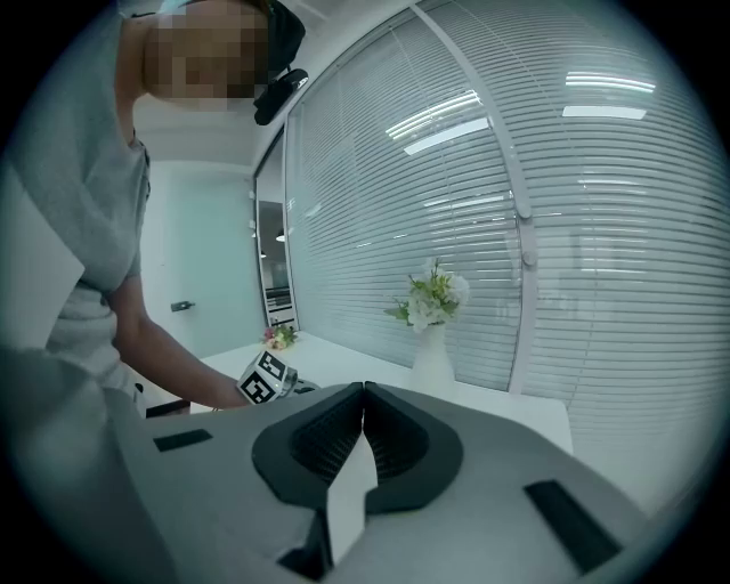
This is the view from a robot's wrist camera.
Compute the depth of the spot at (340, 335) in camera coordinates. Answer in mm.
The depth is 776 millimeters.
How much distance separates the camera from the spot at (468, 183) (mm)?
Somewhere near 350 millimeters.
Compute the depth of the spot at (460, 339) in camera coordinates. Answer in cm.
It's 42.1 centimeters away.
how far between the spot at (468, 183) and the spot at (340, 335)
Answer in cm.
approx 73.7 centimeters
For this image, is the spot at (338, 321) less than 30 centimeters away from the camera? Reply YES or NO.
NO
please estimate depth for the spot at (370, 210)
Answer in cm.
Somewhere near 57.5 centimeters.
